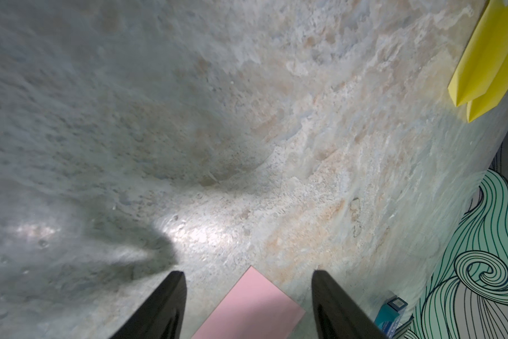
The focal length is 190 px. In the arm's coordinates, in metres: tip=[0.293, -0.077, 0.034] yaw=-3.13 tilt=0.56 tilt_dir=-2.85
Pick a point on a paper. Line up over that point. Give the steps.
Paper: pixel (250, 304)
Going straight down, the gripper lands at: (224, 244)
Error right in the picture ≈ 0.021 m
Error up in the picture ≈ -0.066 m
Picture right, in the arm's axes = (cos(yaw), sin(yaw)) = (cos(-3.13), sin(-3.13)) = (-1.000, -0.012)
Picture up, in the arm's axes = (-sin(yaw), cos(yaw)) = (0.012, -1.000)
Move = error right · picture right + error up · picture up = 0.021 · (-1.000, -0.012) + (-0.066) · (0.012, -1.000) = (-0.022, 0.066) m
Goal = tip + move = (0.293, -0.077) + (-0.022, 0.066) = (0.271, -0.011) m
Distance to move = √((-0.022)² + 0.066²) = 0.070 m
Lined up before moving (within 0.02 m)? 0.070 ≥ 0.02, so no
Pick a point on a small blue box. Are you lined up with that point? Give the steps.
Small blue box: pixel (391, 314)
Going straight down, the gripper lands at: (224, 244)
Error right in the picture ≈ 0.337 m
Error up in the picture ≈ -0.284 m
Picture right, in the arm's axes = (cos(yaw), sin(yaw)) = (cos(-3.13), sin(-3.13)) = (-1.000, -0.012)
Picture up, in the arm's axes = (-sin(yaw), cos(yaw)) = (0.012, -1.000)
Move = error right · picture right + error up · picture up = 0.337 · (-1.000, -0.012) + (-0.284) · (0.012, -1.000) = (-0.340, 0.280) m
Goal = tip + move = (0.293, -0.077) + (-0.340, 0.280) = (-0.047, 0.203) m
Distance to move = √((-0.340)² + 0.280²) = 0.440 m
Lined up (within 0.02 m)? 0.440 ≥ 0.02, so no
